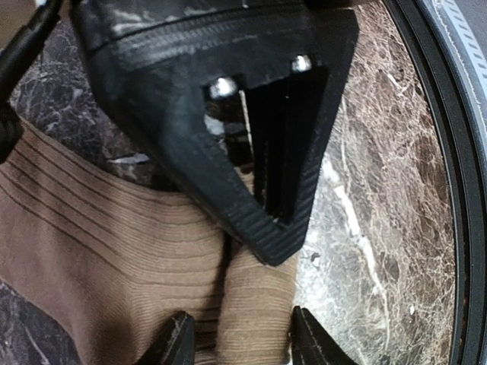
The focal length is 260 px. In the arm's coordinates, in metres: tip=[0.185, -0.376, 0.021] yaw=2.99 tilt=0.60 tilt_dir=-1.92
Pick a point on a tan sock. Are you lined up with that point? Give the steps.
Tan sock: pixel (110, 254)
Going straight down, the gripper lands at: (243, 321)
Offset right in the picture ≈ -0.053 m
Offset up in the picture ≈ 0.026 m
Picture right, in the arm's axes = (cos(yaw), sin(yaw)) = (cos(2.99), sin(2.99)) = (-0.989, 0.151)
Picture up, in the arm's axes = (-sin(yaw), cos(yaw)) = (-0.151, -0.989)
Move = offset right × picture right + offset up × picture up = -0.053 × (-0.989, 0.151) + 0.026 × (-0.151, -0.989) = (0.048, -0.034) m
Goal = tip + move = (0.185, -0.376) + (0.048, -0.034) = (0.233, -0.410) m
Length of the move = √(0.048² + (-0.034)²) = 0.059 m
Lined up (within 0.02 m)? 0.059 ≥ 0.02, so no
